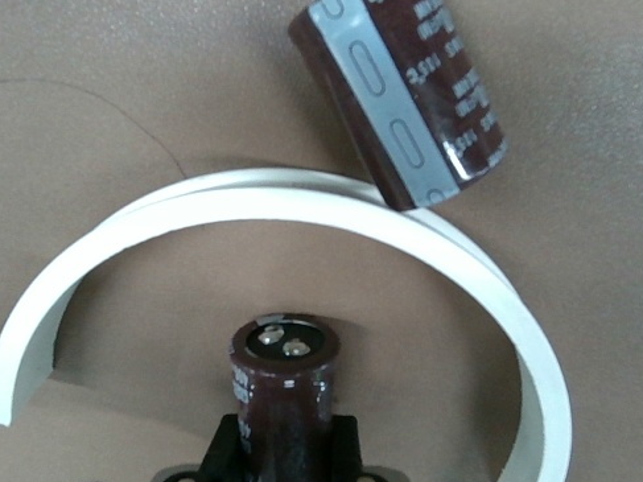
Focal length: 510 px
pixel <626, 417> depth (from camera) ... 6.2 inches
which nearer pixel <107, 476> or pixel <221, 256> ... Pixel <221, 256>
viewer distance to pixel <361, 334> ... 5.9 inches
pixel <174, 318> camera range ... 6.0 inches
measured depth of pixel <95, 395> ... 6.4 inches
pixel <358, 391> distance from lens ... 6.2 inches
